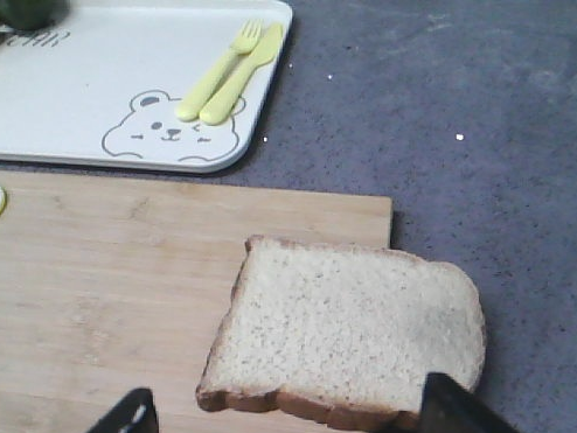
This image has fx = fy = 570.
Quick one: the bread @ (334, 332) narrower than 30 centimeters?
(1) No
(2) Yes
(2)

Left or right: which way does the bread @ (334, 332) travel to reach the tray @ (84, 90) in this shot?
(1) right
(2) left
(2)

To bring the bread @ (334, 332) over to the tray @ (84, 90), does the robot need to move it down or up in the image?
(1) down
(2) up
(2)

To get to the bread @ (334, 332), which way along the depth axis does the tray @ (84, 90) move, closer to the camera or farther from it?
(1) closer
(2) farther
(1)

